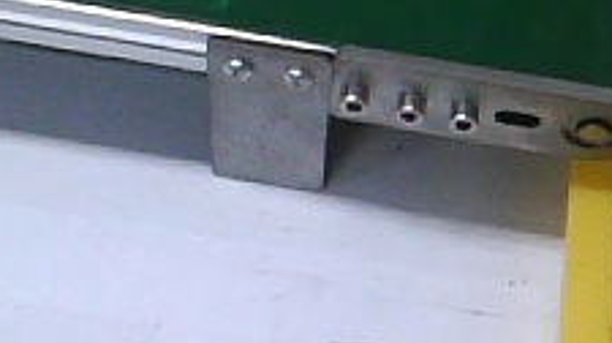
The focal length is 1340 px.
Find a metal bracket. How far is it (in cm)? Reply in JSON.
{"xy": [267, 85], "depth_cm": 35.3}
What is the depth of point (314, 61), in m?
0.343
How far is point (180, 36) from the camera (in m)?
0.346
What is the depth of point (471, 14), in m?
0.348
